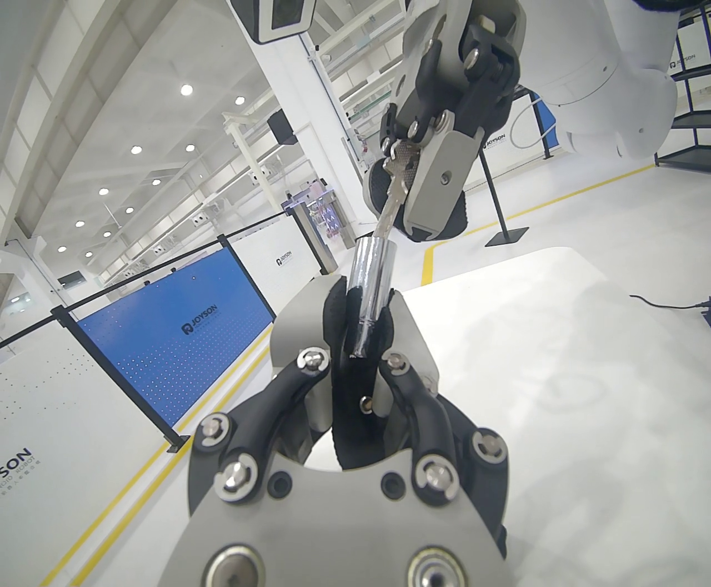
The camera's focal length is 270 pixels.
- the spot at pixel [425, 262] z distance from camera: 8.9 feet.
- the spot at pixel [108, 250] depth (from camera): 20.0 feet.
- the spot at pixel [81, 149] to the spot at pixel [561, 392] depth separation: 13.2 feet.
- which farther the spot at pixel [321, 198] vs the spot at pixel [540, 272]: The spot at pixel [321, 198].
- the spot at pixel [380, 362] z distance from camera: 0.3 feet.
